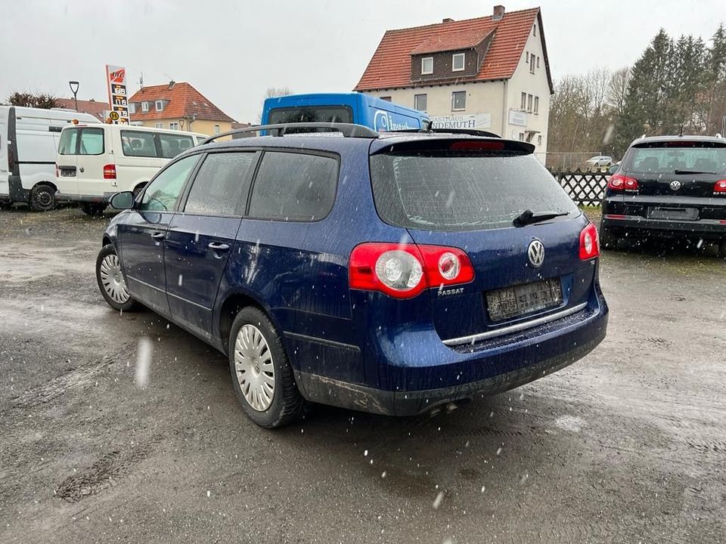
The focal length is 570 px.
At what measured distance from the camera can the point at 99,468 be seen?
2811 millimetres

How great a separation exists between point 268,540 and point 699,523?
5.95 feet

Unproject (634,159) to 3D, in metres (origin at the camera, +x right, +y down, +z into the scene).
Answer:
(3.95, -1.64, 8.23)

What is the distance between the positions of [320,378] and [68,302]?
433 cm

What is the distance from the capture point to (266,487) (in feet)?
8.68

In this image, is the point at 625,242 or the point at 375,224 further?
the point at 625,242

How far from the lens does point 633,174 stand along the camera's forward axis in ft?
26.4

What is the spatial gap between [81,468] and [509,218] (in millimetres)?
2472

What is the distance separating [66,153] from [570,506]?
1323 centimetres

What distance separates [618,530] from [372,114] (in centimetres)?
893

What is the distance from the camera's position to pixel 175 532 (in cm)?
234

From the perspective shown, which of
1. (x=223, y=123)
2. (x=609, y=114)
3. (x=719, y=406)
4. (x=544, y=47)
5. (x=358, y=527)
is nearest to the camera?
(x=358, y=527)

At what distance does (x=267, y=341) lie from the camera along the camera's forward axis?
119 inches

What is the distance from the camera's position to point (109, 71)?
17969mm

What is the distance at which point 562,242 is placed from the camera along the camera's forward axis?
9.89 feet

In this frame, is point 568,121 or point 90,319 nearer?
point 90,319

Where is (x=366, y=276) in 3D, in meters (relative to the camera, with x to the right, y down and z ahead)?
(0.01, 0.02, 2.49)

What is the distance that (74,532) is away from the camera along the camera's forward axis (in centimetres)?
234

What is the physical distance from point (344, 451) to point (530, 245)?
144 cm

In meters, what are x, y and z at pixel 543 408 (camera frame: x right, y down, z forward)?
(1.11, 0.84, 3.48)

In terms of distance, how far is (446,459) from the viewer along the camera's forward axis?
290 centimetres

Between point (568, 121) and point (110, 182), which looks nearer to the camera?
point (110, 182)

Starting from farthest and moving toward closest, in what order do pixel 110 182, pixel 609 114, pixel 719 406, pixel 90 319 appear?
pixel 609 114
pixel 110 182
pixel 90 319
pixel 719 406
